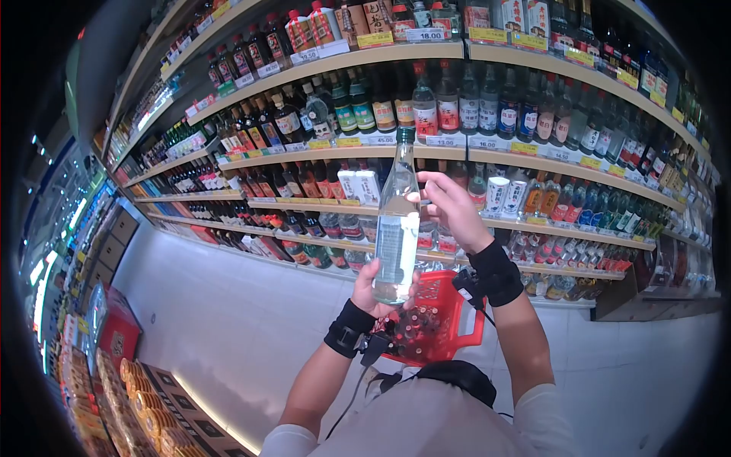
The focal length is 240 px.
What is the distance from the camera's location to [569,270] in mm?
969

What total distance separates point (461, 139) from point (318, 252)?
54.13 inches

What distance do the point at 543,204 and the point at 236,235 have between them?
8.055 feet

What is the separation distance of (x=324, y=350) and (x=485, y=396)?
0.41 m

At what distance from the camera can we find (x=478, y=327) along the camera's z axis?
66.6 cm

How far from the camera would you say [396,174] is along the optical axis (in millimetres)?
340

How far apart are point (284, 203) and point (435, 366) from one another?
112.2cm

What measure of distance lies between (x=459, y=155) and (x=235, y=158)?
40.71 inches

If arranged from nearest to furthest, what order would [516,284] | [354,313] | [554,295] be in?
[516,284] → [354,313] → [554,295]

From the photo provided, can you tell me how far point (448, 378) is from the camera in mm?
498

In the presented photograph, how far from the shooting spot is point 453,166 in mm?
863

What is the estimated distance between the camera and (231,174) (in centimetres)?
120.1

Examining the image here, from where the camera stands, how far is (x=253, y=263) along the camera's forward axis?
2.35 m

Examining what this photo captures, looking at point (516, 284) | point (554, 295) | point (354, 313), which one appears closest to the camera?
point (516, 284)

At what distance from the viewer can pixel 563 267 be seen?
3.221 feet

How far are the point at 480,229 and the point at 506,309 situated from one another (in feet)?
0.45

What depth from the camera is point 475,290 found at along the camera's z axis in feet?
1.17

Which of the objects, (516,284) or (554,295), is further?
(554,295)

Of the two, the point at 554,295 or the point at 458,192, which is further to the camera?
the point at 554,295

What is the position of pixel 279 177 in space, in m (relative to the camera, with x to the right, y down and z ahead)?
(-0.513, -0.329, 1.153)

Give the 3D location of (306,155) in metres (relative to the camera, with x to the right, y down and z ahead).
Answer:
(-0.280, -0.337, 0.882)

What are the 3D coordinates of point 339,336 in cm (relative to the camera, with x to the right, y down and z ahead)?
(-6.4, 17.1, 38.8)
